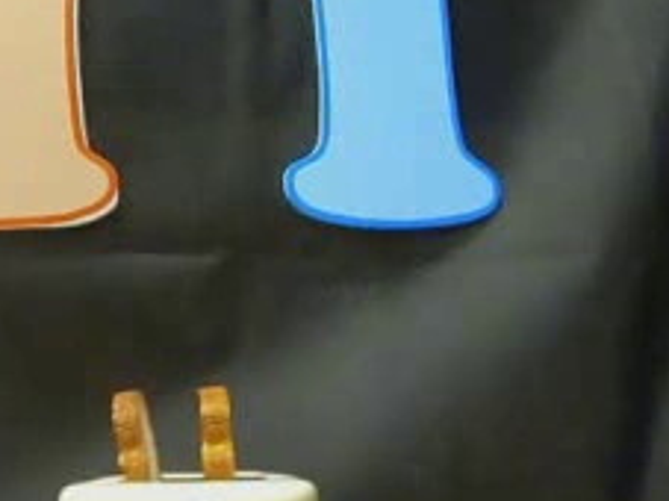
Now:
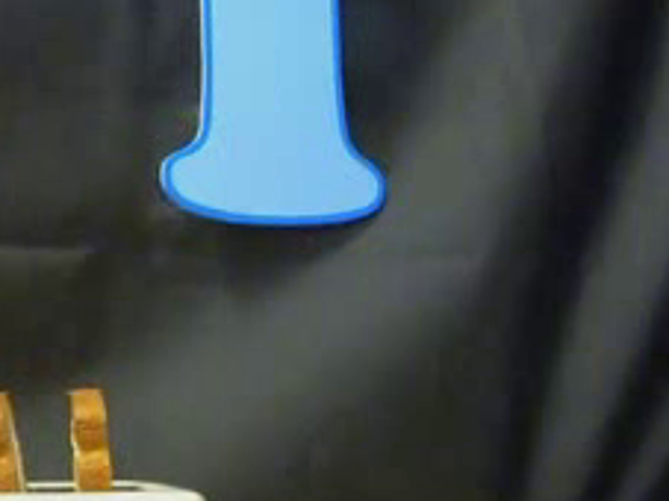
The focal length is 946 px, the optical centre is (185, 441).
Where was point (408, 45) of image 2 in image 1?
[517, 51]
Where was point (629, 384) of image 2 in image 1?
out of view
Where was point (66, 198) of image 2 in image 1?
[197, 207]
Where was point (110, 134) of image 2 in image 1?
[236, 145]
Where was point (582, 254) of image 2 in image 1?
out of view
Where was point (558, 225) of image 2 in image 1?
out of view
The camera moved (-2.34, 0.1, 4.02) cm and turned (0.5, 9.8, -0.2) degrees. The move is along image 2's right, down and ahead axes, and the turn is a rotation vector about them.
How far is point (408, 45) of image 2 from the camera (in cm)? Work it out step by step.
In image 1: (517, 51)
Lens distortion: too large to triangulate
Estimated depth ≈ 67.6 cm
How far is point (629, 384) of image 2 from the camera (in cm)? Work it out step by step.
In image 1: out of view, so can't triangulate
Estimated depth ≈ 63.8 cm
